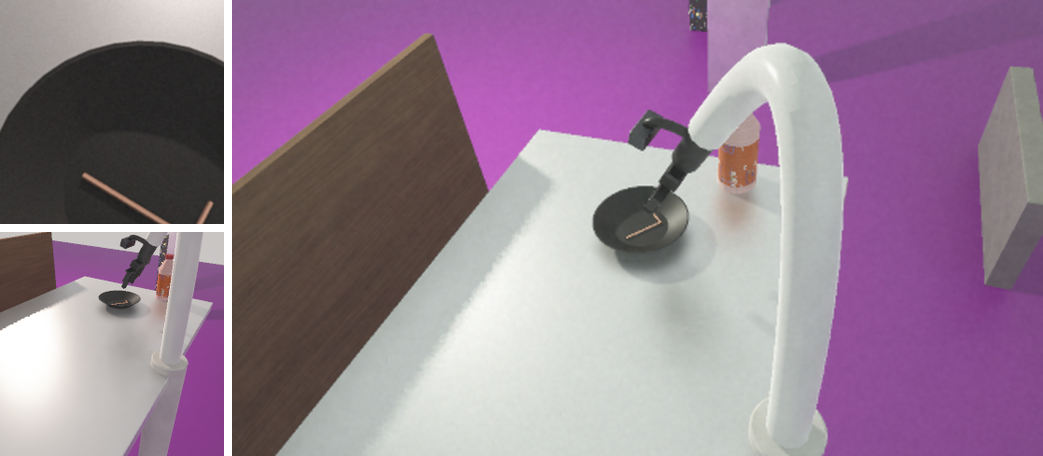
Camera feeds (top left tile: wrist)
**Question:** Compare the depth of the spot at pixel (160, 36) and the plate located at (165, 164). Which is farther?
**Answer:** the spot at pixel (160, 36)

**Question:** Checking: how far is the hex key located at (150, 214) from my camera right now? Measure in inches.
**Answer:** 8 inches

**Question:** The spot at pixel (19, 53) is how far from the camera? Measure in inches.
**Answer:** 10 inches

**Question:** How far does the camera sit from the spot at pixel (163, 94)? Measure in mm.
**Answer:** 232 millimetres

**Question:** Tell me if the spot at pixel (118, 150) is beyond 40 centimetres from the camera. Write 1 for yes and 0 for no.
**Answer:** 0

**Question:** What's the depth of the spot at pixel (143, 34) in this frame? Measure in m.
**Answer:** 0.26 metres

